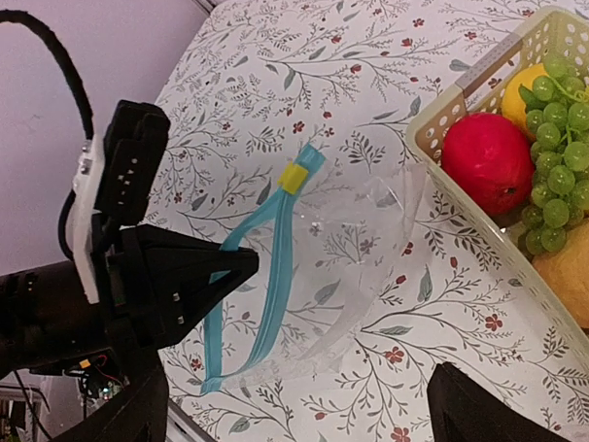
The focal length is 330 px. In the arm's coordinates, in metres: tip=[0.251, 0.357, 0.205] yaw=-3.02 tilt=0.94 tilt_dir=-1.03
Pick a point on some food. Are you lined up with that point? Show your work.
Food: pixel (485, 155)
Going straight down, the gripper lands at: (413, 355)
Offset right in the picture ≈ 0.084 m
Offset up in the picture ≈ 0.127 m
Picture right, in the arm's axes = (cos(yaw), sin(yaw)) = (cos(-3.02), sin(-3.02)) = (-0.993, -0.121)
Picture up, in the arm's axes = (-sin(yaw), cos(yaw)) = (0.121, -0.993)
Move = offset right · picture right + offset up · picture up = 0.084 · (-0.993, -0.121) + 0.127 · (0.121, -0.993) = (-0.068, -0.136) m
Target = tip + move = (0.251, 0.357) + (-0.068, -0.136) = (0.183, 0.221) m
Length of the move = √((-0.068)² + (-0.136)²) = 0.152 m
Lined up (within 0.02 m)? 0.152 ≥ 0.02, so no
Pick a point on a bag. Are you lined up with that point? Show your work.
Bag: pixel (328, 234)
Going straight down, the gripper lands at: (413, 355)
Offset right in the picture ≈ -0.073 m
Offset up in the picture ≈ 0.123 m
Picture right, in the arm's axes = (cos(yaw), sin(yaw)) = (cos(-3.02), sin(-3.02)) = (-0.993, -0.121)
Picture up, in the arm's axes = (-sin(yaw), cos(yaw)) = (0.121, -0.993)
Move = offset right · picture right + offset up · picture up = -0.073 · (-0.993, -0.121) + 0.123 · (0.121, -0.993) = (0.087, -0.113) m
Target = tip + move = (0.251, 0.357) + (0.087, -0.113) = (0.338, 0.244) m
Length of the move = √(0.087² + (-0.113)²) = 0.143 m
Lined up (within 0.02 m)? 0.143 ≥ 0.02, so no
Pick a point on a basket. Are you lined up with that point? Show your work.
Basket: pixel (552, 29)
Going straight down, the gripper lands at: (413, 355)
Offset right in the picture ≈ 0.198 m
Offset up in the picture ≈ 0.243 m
Picture right, in the arm's axes = (cos(yaw), sin(yaw)) = (cos(-3.02), sin(-3.02)) = (-0.993, -0.121)
Picture up, in the arm's axes = (-sin(yaw), cos(yaw)) = (0.121, -0.993)
Move = offset right · picture right + offset up · picture up = 0.198 · (-0.993, -0.121) + 0.243 · (0.121, -0.993) = (-0.167, -0.265) m
Target = tip + move = (0.251, 0.357) + (-0.167, -0.265) = (0.084, 0.092) m
Length of the move = √((-0.167)² + (-0.265)²) = 0.313 m
Lined up (within 0.02 m)? 0.313 ≥ 0.02, so no
